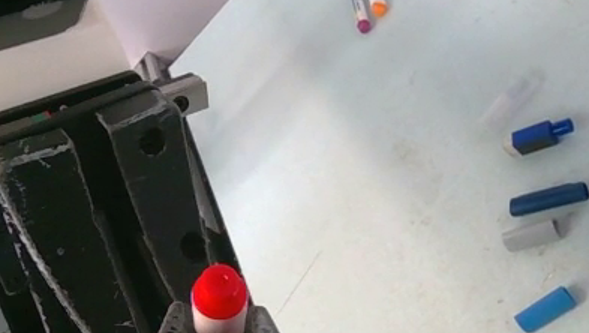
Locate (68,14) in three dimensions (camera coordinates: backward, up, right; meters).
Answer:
(-0.163, 0.039, -0.058)

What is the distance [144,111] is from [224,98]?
0.534 m

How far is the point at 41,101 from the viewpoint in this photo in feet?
0.579

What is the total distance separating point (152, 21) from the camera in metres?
0.865

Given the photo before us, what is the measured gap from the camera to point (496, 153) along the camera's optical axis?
17.15 inches

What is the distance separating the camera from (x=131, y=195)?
0.173 m

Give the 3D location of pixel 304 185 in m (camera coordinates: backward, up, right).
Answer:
(-0.546, -0.017, 0.007)

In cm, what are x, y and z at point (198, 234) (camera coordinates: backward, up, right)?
(-18.4, -2.0, -2.8)

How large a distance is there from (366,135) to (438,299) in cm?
16.1

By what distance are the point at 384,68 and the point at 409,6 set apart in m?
0.059

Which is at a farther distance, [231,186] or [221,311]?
[231,186]

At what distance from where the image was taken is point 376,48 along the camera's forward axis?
22.41 inches

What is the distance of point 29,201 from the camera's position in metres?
0.158

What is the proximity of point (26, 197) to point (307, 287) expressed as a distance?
0.350 m

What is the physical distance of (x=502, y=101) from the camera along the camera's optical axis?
17.81 inches

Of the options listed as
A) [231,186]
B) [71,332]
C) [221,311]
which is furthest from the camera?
[231,186]

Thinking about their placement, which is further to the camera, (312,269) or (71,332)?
(312,269)

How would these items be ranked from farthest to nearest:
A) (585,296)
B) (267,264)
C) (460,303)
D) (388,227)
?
(267,264) > (388,227) > (460,303) > (585,296)

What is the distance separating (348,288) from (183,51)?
0.459 metres

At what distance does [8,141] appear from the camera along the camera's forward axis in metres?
0.162

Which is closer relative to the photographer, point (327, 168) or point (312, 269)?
point (312, 269)

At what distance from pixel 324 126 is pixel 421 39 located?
104 millimetres

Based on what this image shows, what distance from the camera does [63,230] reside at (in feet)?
0.538
